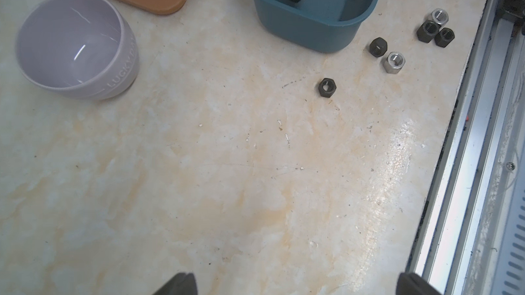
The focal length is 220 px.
Is it untrue that the black nut near [428, 30] is not left of the dark grey nut near [326, 86]?
A) no B) yes
A
If a detector's box slid from the black nut near [428, 30] onto the dark grey nut near [326, 86] by mistake, did it slide right or left?
A) left B) right
A
